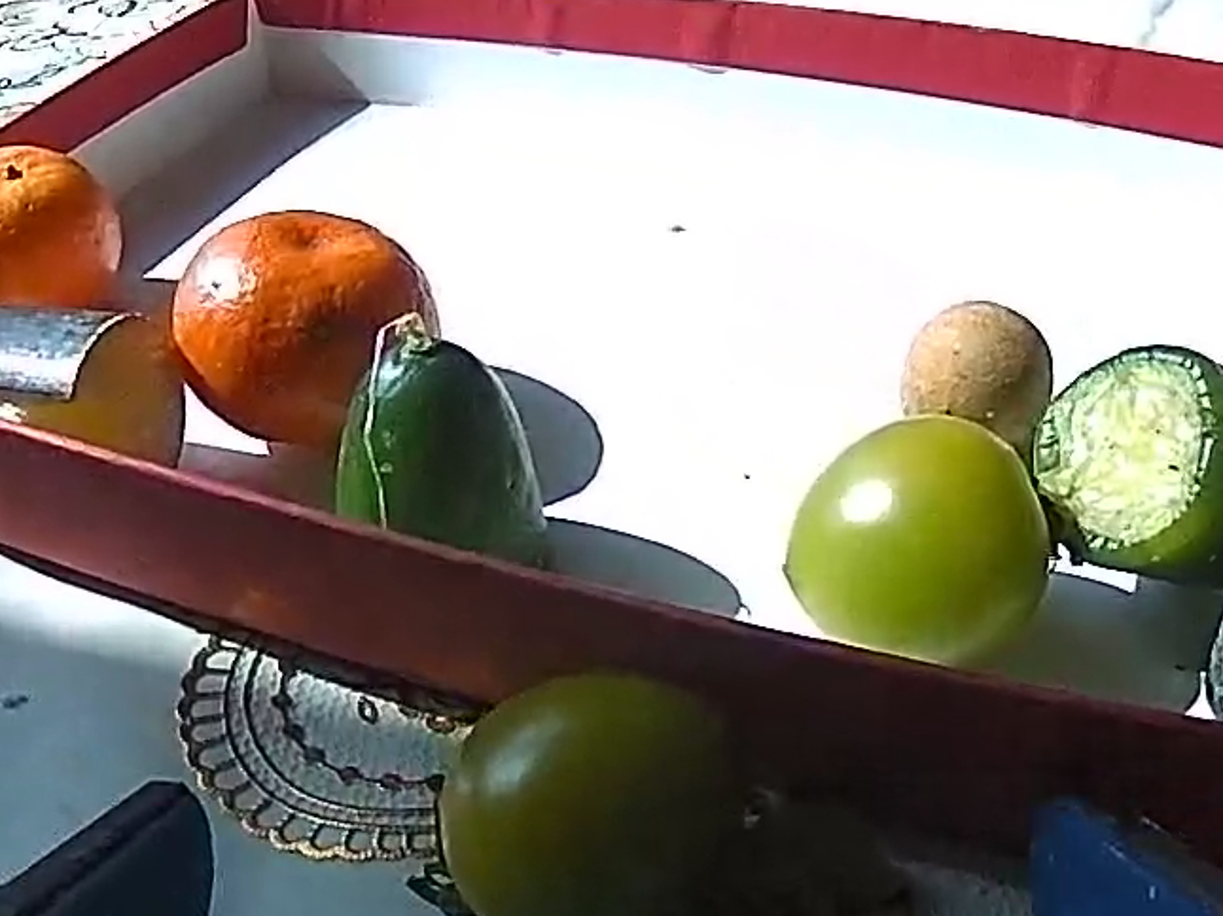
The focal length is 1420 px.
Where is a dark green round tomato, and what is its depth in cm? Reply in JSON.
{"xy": [589, 822], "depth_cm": 14.6}
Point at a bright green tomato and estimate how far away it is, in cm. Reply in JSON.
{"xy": [921, 538], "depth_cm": 17.8}
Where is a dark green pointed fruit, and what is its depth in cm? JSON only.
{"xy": [438, 453], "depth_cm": 19.3}
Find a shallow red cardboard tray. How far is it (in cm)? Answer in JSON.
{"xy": [1015, 699], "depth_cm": 14.7}
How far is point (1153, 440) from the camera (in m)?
0.184
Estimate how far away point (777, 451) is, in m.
0.235
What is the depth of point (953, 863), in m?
0.168
